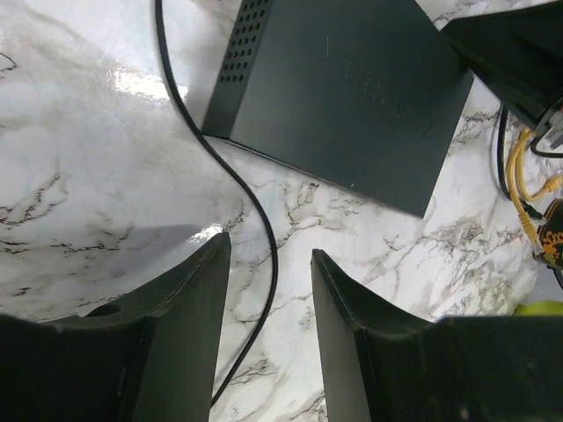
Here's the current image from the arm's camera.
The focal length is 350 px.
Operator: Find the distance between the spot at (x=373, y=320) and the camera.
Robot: 2.9 inches
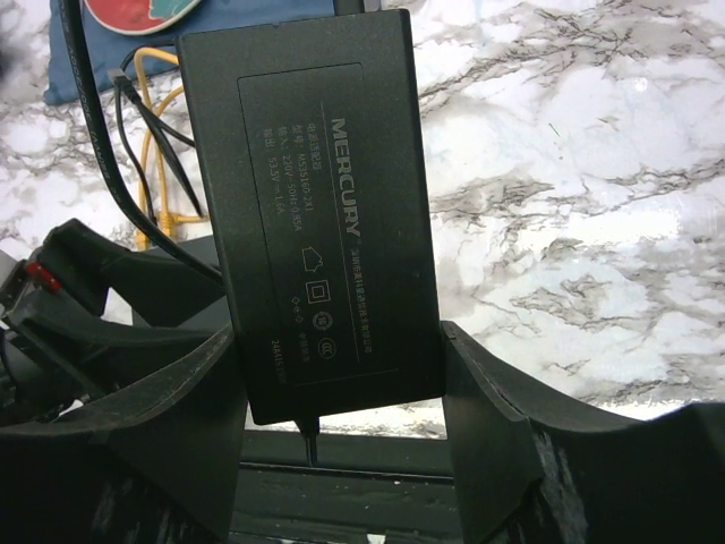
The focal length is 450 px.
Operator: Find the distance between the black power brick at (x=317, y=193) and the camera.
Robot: 4.5 inches
